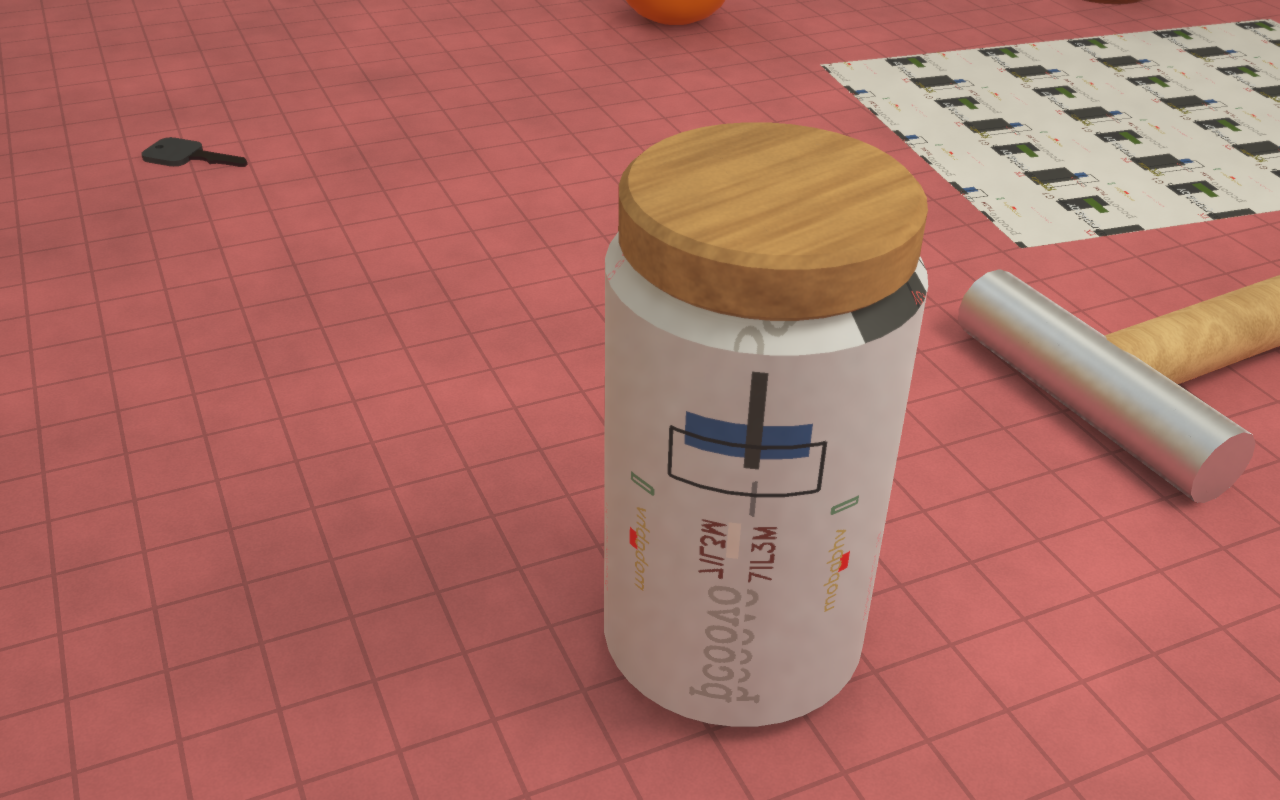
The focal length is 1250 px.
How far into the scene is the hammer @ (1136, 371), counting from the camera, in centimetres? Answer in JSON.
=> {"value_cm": 41.1}
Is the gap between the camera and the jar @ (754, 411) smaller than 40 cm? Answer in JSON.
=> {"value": true}
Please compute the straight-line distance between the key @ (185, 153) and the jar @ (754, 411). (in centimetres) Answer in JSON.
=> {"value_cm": 41.4}
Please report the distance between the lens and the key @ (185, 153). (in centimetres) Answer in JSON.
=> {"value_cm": 58.0}
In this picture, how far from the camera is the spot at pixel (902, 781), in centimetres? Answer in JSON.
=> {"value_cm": 31.2}
